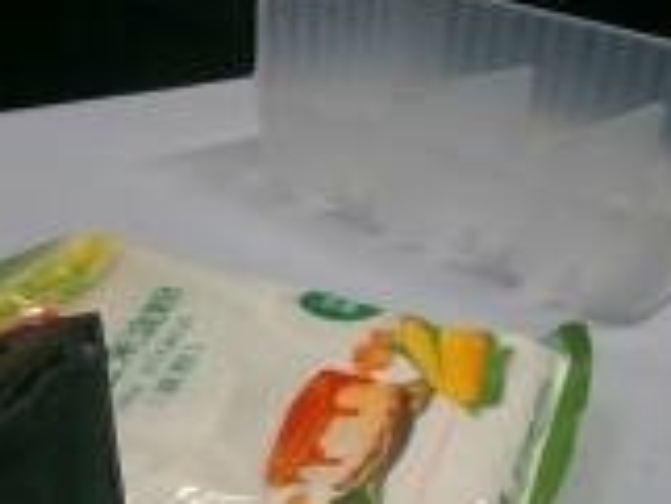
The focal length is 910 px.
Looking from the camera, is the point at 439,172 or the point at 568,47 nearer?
the point at 439,172

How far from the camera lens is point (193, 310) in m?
0.280

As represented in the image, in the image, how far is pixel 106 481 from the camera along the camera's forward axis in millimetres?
86

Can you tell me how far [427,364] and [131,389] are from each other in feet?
0.264

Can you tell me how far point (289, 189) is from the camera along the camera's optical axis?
45.5 cm

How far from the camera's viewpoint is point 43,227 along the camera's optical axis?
1.325 ft

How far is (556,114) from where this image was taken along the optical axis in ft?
1.590

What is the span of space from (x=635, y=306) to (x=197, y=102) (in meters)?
0.336

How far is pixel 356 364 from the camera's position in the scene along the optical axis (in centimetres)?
24.9

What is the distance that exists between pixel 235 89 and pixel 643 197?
292 mm

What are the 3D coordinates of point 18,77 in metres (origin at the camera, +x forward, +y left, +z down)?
(2.382, 0.755, -0.420)

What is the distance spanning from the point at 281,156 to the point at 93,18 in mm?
2134

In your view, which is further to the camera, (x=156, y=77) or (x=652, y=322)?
(x=156, y=77)

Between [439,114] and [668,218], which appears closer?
[668,218]

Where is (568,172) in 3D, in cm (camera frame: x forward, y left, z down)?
(38.2, -10.1, -3.4)

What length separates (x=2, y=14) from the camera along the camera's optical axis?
2303mm

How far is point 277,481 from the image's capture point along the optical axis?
0.216m

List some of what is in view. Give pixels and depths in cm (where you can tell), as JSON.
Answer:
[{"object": "packet", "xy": [318, 468], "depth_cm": 21.8}, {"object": "bin", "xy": [531, 156]}]
